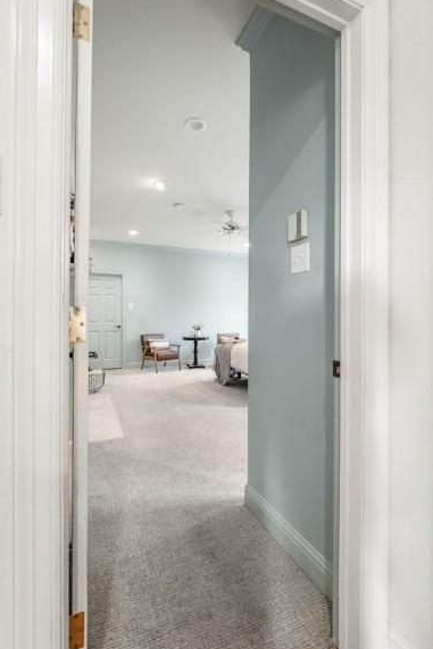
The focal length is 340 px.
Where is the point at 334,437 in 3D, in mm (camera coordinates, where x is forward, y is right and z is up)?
(1182, 411, -392)

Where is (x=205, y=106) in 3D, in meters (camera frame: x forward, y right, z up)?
(2.70, -0.09, 1.74)

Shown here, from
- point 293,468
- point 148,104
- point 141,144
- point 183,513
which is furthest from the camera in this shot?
point 141,144

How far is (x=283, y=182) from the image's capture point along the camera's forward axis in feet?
5.33

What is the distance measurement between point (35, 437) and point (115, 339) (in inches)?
287

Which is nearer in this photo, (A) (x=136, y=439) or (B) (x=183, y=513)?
(B) (x=183, y=513)

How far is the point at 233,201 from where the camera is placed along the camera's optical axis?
4.86 m

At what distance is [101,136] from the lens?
10.5 ft

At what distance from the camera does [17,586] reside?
67cm

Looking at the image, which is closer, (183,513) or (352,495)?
(352,495)

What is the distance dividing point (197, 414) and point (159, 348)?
142 inches

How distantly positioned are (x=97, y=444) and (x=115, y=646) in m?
2.00

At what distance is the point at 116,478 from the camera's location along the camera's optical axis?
239 cm

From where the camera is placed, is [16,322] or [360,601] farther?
[360,601]

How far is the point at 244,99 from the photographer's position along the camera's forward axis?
103 inches

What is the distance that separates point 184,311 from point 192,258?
133 centimetres

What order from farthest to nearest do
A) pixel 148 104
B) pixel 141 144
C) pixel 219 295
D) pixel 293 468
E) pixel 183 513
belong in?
pixel 219 295
pixel 141 144
pixel 148 104
pixel 183 513
pixel 293 468

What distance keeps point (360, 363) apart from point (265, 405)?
0.88 metres

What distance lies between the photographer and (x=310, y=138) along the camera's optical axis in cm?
143

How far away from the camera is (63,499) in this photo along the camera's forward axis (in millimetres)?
728

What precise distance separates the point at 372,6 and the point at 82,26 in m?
0.87

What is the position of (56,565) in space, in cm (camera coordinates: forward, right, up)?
(71, -33, -49)

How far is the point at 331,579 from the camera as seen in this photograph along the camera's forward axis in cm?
134
